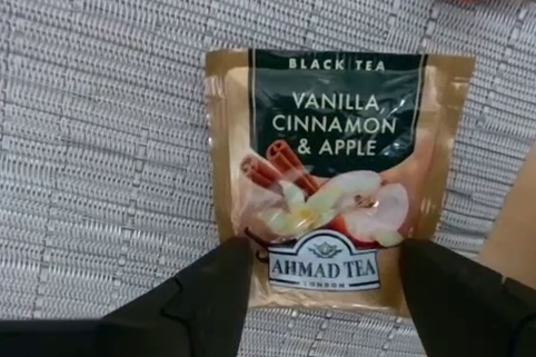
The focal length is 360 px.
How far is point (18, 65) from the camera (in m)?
0.071
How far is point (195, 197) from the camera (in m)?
0.086
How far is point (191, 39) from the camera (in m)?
0.074
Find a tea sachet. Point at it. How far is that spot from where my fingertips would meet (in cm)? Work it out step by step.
Where the fingertips would meet: at (324, 246), depth ≈ 10.9 cm
Tea sachet: at (335, 171), depth ≈ 8.8 cm
Forward = object depth − fingertip depth = 8.8 − 10.9 = -2.1 cm
Right of the fingertips ≈ 0.1 cm
Down from the fingertips ≈ -2.2 cm
Distance = √(forward² + right² + down²) = √((-2.1)² + 0.1² + (-2.2)²) = 3.0 cm
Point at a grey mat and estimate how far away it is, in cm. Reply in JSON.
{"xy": [67, 149], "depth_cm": 7.8}
